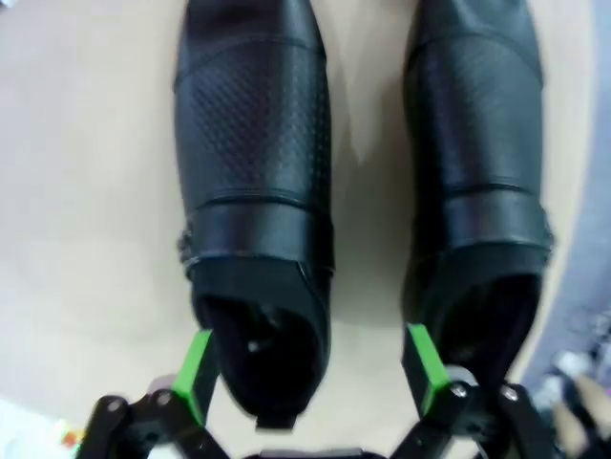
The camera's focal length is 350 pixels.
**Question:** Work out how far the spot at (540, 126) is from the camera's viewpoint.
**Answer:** 140mm.

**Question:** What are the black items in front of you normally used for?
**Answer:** They are worn on the feet to protect them when walking.

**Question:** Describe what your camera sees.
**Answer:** A pair of black shoes with straps across them sits side by side on a pale beige surface, with black and green gripper fingers at the bottom of the view.

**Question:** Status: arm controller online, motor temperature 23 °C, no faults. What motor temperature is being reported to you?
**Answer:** The motor temperature is reported as 23 °C.

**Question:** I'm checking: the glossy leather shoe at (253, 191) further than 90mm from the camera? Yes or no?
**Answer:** Yes.

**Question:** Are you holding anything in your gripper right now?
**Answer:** No, the gripper doesn't appear to be holding anything.

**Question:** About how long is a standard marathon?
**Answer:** About 42.2 kilometres

